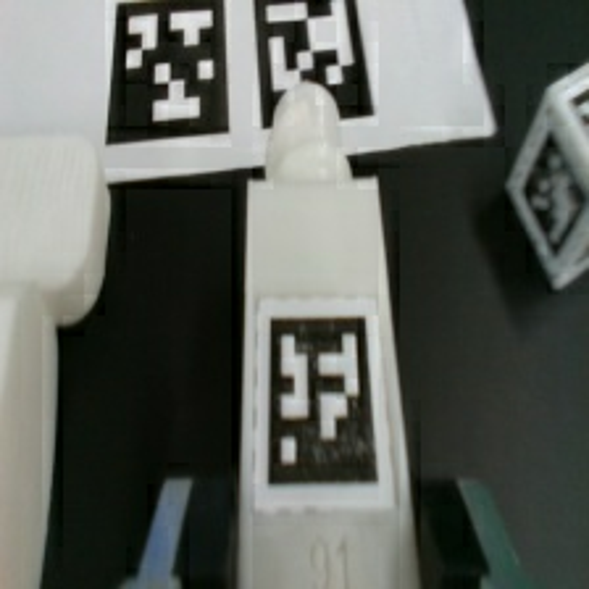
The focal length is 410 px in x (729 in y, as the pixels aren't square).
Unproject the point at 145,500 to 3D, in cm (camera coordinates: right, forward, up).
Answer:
(-4.6, 12.7, -3.6)

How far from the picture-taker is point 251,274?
0.09 m

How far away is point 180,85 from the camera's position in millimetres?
179

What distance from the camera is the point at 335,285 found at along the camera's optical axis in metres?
0.08

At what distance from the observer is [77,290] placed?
4.90 inches

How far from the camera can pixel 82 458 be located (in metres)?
0.13

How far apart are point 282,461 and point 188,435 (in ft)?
0.23

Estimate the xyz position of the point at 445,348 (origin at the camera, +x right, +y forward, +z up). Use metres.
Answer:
(0.052, 0.147, -0.012)

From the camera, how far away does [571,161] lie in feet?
0.47

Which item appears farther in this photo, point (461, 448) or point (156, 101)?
point (156, 101)

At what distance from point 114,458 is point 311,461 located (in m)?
0.08

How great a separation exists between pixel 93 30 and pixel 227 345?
11.0cm

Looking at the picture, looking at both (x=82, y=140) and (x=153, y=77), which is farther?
(x=153, y=77)

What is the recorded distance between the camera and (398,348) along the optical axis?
14.6 cm

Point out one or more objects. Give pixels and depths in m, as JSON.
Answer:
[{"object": "marker board", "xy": [53, 80], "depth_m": 0.176}, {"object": "long white leg", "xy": [322, 290], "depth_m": 0.083}]

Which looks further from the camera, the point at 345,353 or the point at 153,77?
the point at 153,77

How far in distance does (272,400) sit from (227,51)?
0.13m

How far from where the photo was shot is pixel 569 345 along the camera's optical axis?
15.0cm
